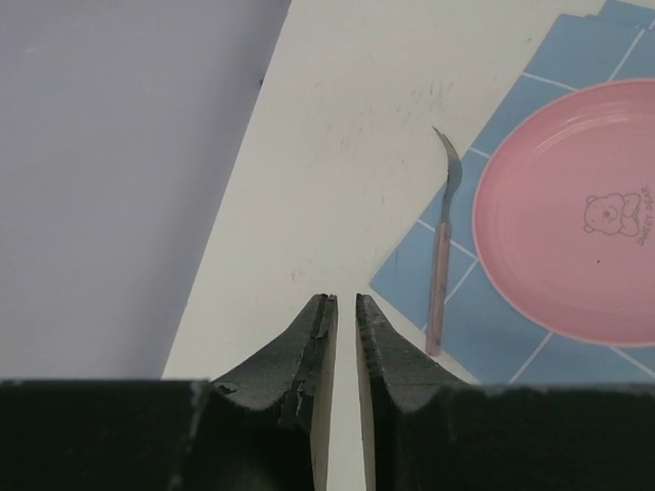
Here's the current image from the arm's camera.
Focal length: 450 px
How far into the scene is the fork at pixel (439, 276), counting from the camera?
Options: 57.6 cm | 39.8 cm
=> 39.8 cm
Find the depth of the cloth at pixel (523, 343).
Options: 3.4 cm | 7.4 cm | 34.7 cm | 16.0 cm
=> 34.7 cm
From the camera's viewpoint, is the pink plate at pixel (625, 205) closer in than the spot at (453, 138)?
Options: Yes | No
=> Yes
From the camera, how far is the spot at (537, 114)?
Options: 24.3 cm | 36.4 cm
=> 36.4 cm
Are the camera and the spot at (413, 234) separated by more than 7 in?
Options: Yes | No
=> Yes
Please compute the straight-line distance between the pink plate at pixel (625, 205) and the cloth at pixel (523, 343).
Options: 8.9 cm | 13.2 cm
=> 13.2 cm
